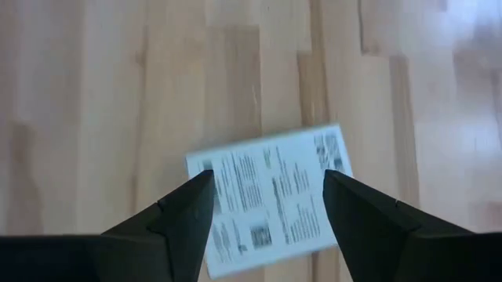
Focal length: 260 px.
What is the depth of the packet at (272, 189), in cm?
18.1
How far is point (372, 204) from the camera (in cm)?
7.3
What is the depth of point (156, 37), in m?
0.20
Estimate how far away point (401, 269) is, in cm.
6.1
